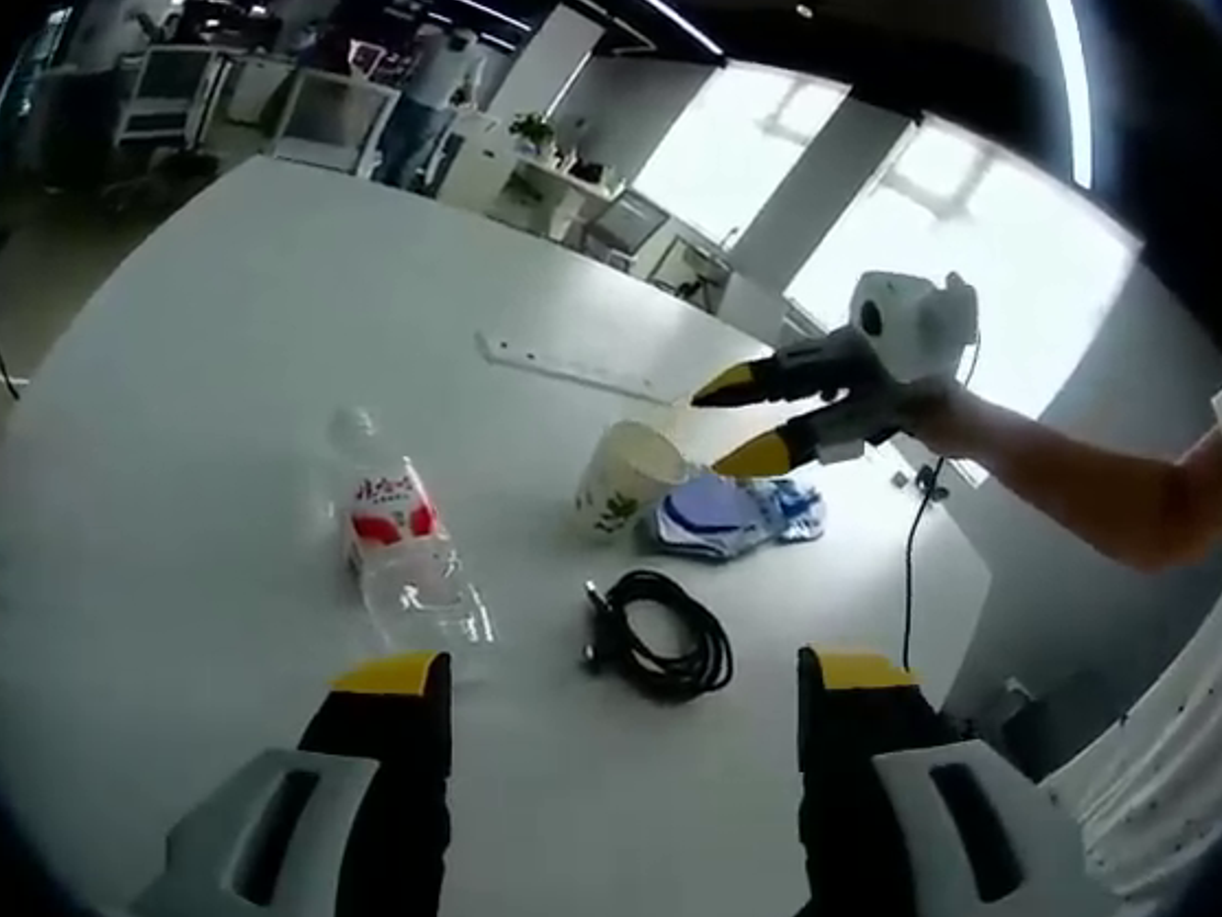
Distance between the blue-and-white packet at (733, 512) and the paper cup at (632, 479) please
(in cm) Round it. Say it as you would aloud.
Answer:
Twenty-one centimetres.
Roughly how long would you say the paper cup is? (in cm) Round it. Say it as you would aloud.
Answer:
Nine centimetres.
What's the actual width across the paper cup? (in cm) Round it. Say it as you would aloud.
Answer:
Six centimetres.
I want the one farther from the camera, the paper cup or the white power strip.
Answer:
The white power strip.
